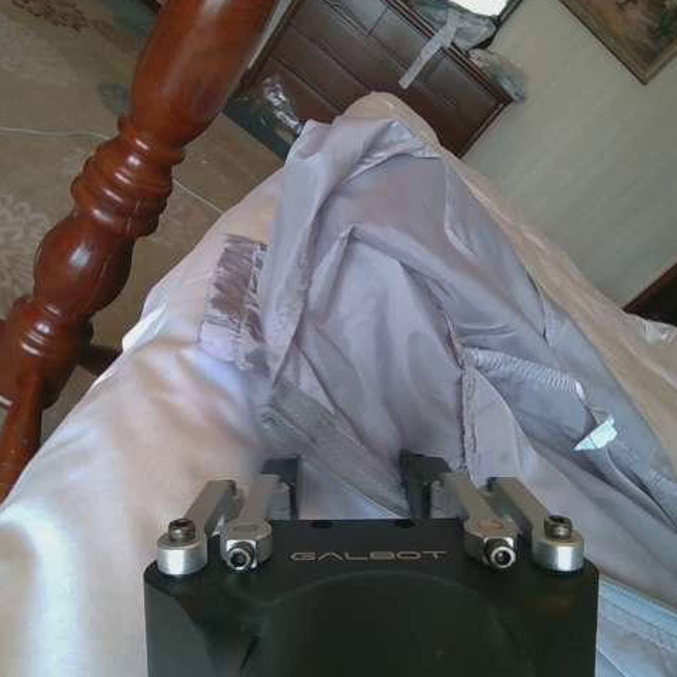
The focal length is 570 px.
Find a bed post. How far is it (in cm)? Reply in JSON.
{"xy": [206, 34], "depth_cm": 54.1}
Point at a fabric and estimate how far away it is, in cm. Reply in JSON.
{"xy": [40, 594], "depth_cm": 14.2}
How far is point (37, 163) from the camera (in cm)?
144.1
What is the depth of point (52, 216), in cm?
131.5
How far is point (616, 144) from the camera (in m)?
3.317
